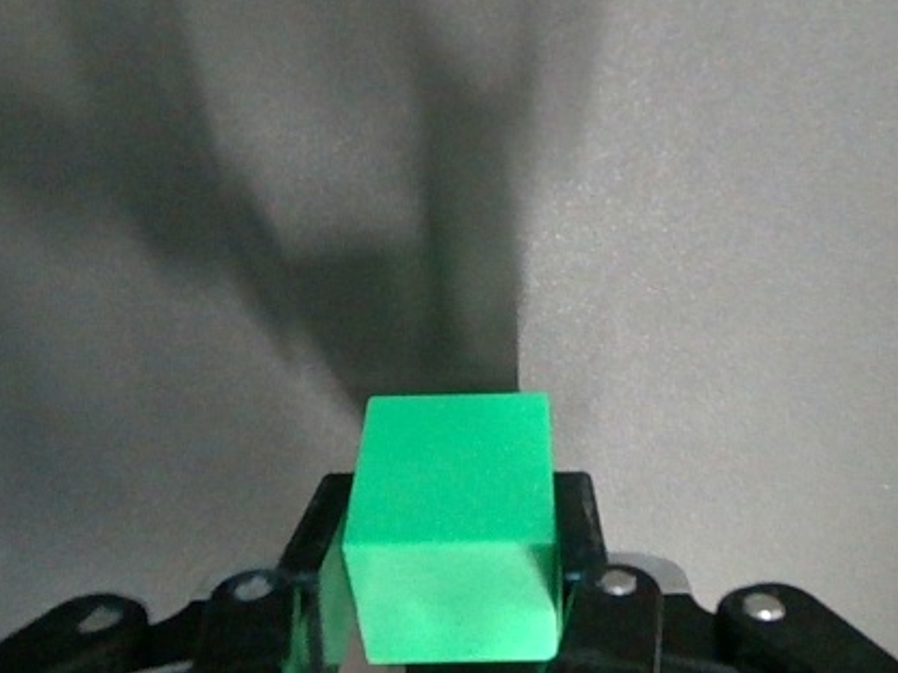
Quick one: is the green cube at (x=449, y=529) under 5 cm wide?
Yes

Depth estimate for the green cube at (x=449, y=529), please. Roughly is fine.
13 cm

